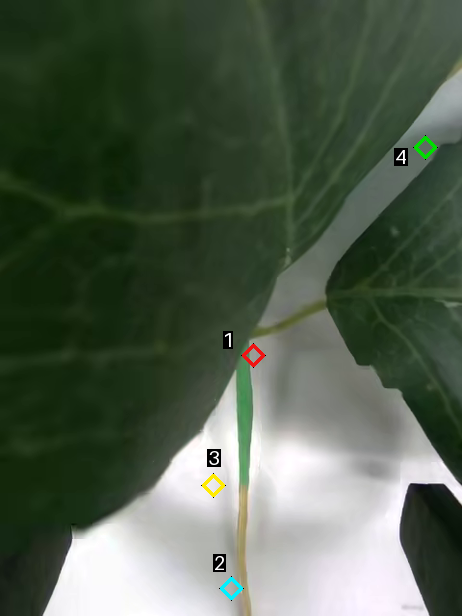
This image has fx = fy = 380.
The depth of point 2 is 13.2 centimetres.
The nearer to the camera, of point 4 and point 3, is point 4.
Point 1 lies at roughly 10.6 centimetres from the camera.
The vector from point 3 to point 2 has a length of 4.4 centimetres.
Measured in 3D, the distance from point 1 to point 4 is 6.6 centimetres.
